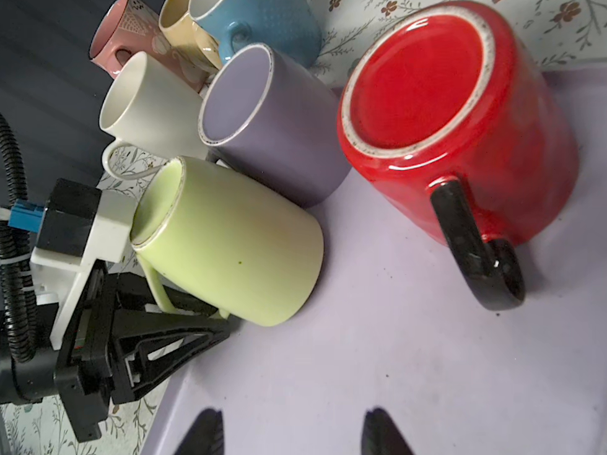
Input: is the white mug at x=151, y=104 on the right or left of the robot hand in this shot?
Output: left
Input: With the blue ceramic mug at x=250, y=4 as reference, answer right or left: where is the lilac tray at x=498, y=389 in the image?
Output: right
Input: So if the red mug at x=457, y=135 were to go to where the black handle at x=490, y=267 is, what's that move in the camera's left/right, up/down and forward/back?
Output: right: 0.017 m / down: 0.047 m / forward: 0.010 m
Input: Camera-relative depth: does the white mug at x=151, y=104 move closer or farther to get to the black handle?
Output: closer
